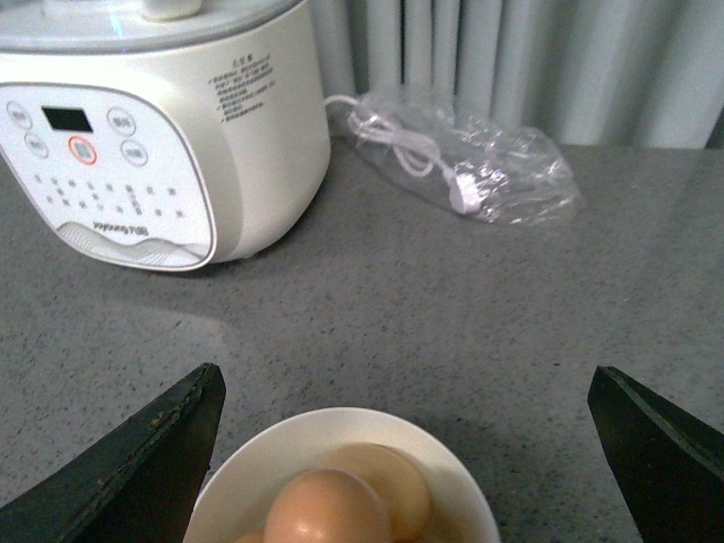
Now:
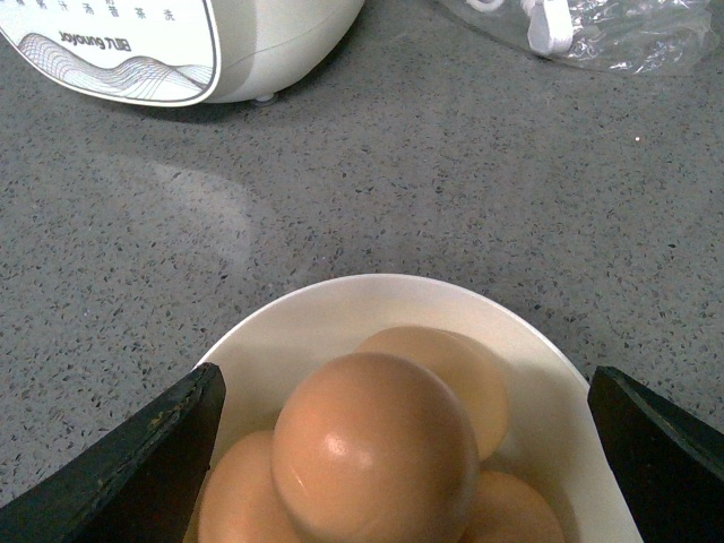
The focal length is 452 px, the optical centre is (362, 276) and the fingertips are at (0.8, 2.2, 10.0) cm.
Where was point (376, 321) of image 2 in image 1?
[337, 441]
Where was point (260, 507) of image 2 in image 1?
out of view
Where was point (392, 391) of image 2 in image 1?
[337, 494]
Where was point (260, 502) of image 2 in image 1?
out of view
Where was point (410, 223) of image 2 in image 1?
[362, 357]
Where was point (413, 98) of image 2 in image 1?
[364, 252]
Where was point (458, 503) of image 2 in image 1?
out of view
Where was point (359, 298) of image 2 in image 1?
[323, 426]
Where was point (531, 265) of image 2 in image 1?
[453, 386]
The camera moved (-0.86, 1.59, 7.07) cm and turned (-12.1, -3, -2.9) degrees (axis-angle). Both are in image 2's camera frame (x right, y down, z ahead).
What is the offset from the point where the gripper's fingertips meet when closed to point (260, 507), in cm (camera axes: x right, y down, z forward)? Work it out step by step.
Same point in image 1: out of view, so can't triangulate
Depth: about 10.8 cm
Right of the camera = (x - centre x) * depth / focal length = (260 - 362) * 10.8 / 452 = -2.4 cm
Down from the camera = (y - centre y) * depth / focal length = (507 - 276) * 10.8 / 452 = 5.5 cm
Offset = (right, down, depth) - fingertips = (-2.4, 5.5, 10.8) - (0.8, 2.2, 10.0) = (-3.2, 3.3, 0.8) cm
Between the fingers? no
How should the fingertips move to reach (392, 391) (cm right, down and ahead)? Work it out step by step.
Same point in image 1: (337, 494)
Lens distortion: small
Without the rotation = (337, 494) rotated by (12.1, 3, 2.9) degrees = (354, 385)
Disparity in x = 354 - 392 = -38 px
Pixels from centre = 354 - 362 = -8 px
Depth = (focal length * move right - pixels from centre * move ahead) / disparity = (452 * (-0.86) - (-8) * 7.07) / (-38) = (-388.72 - (-56.56)) / (-38) = -332.16 / (-38) = 8.7 cm
Right of the camera = (x - centre x) * depth / focal length = (392 - 362) * 8.7 / 452 = 0.6 cm
Down from the camera = (y - centre y) * depth / focal length = (391 - 276) * 8.7 / 452 = 2.2 cm
Offset = (right, down, depth) - fingertips = (0.6, 2.2, 8.7) - (0.8, 2.2, 10.0) = (-0.2, 0.0, -1.3) cm
Between the fingers? yes
